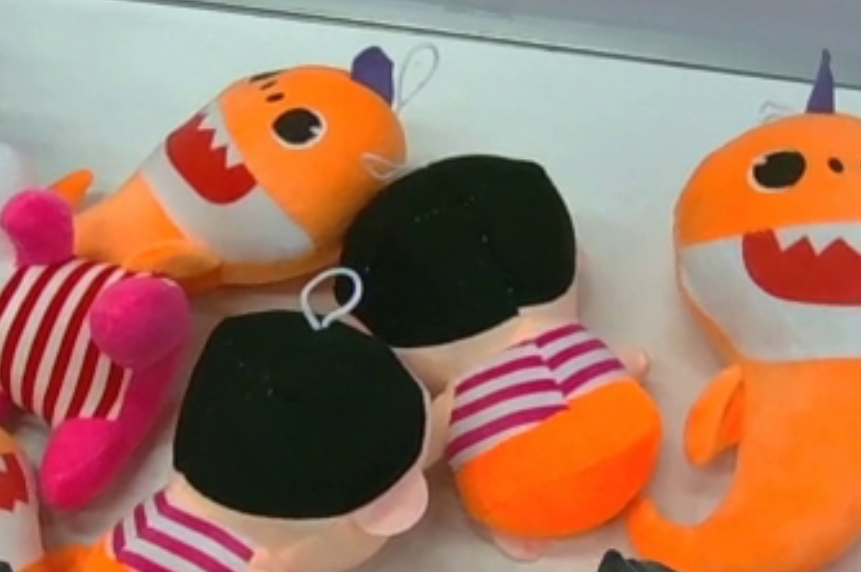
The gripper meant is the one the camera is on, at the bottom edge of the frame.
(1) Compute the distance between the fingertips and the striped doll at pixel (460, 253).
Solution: Looks like 11.7 inches.
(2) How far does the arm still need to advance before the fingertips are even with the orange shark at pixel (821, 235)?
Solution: Roughly 9.3 inches ahead of the tips.
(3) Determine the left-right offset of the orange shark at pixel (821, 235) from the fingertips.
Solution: 8.1 inches right.
